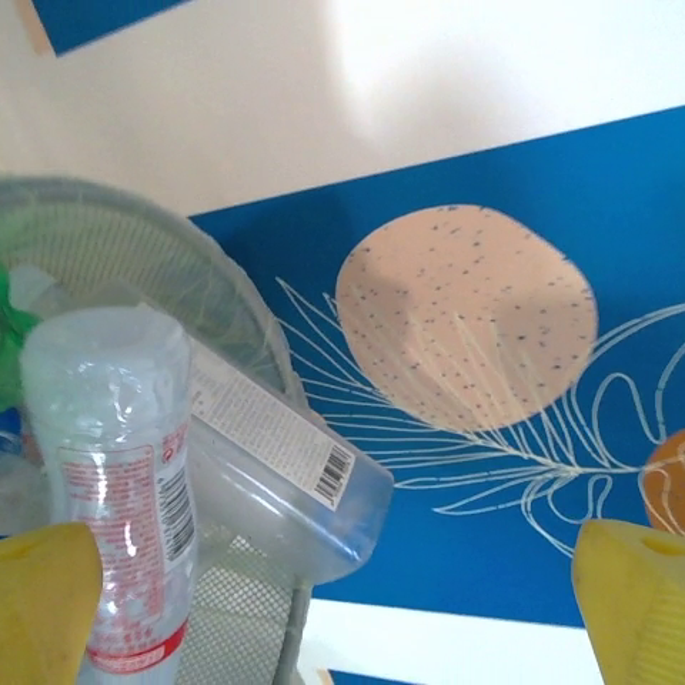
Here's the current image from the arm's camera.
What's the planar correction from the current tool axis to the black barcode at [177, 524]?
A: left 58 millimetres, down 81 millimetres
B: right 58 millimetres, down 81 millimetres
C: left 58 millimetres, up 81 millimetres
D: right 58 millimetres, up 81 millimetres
A: left 58 millimetres, down 81 millimetres
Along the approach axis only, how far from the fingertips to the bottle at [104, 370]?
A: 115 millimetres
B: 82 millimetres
B: 82 millimetres
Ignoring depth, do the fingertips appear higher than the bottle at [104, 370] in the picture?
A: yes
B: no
B: no
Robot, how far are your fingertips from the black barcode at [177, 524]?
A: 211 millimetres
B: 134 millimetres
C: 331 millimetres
B: 134 millimetres
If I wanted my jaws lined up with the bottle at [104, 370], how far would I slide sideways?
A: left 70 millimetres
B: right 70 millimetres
A: left 70 millimetres
